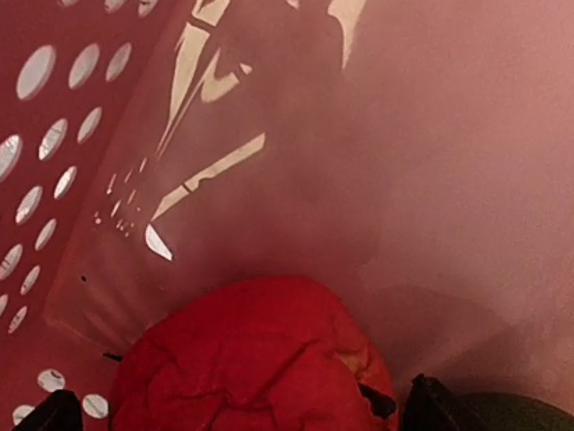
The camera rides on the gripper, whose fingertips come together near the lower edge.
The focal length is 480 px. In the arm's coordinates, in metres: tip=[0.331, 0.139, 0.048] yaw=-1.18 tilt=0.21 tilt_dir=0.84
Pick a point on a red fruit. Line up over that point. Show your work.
Red fruit: at (241, 410)
Spot straight below the gripper: (239, 416)
Offset right in the image ≈ 0.001 m
Offset up in the image ≈ 0.014 m
Image right, in the arm's axes = (cos(yaw), sin(yaw)) = (cos(-1.18), sin(-1.18)) = (0.381, -0.925)
Image up, in the arm's axes = (-sin(yaw), cos(yaw)) = (0.925, 0.381)
Move = offset right * image right + offset up * image up = 0.001 * (0.381, -0.925) + 0.014 * (0.925, 0.381) = (0.013, 0.004) m
Goal = tip + move = (0.331, 0.139) + (0.013, 0.004) = (0.344, 0.143) m
Distance to move = sqrt(0.013^2 + 0.004^2) = 0.014 m
Already lined up (within 0.02 m)? 0.014 < 0.02, so yes
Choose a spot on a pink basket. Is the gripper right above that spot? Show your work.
Pink basket: at (157, 74)
Spot straight below the gripper: (239, 416)
Offset right in the image ≈ -0.022 m
Offset up in the image ≈ 0.068 m
Image right, in the arm's axes = (cos(yaw), sin(yaw)) = (cos(-1.18), sin(-1.18)) = (0.381, -0.925)
Image up, in the arm's axes = (-sin(yaw), cos(yaw)) = (0.925, 0.381)
Move = offset right * image right + offset up * image up = -0.022 * (0.381, -0.925) + 0.068 * (0.925, 0.381) = (0.055, 0.046) m
Goal = tip + move = (0.331, 0.139) + (0.055, 0.046) = (0.386, 0.185) m
Distance to move = sqrt(0.055^2 + 0.046^2) = 0.072 m
Lined up (within 0.02 m)? 0.072 >= 0.02, so no
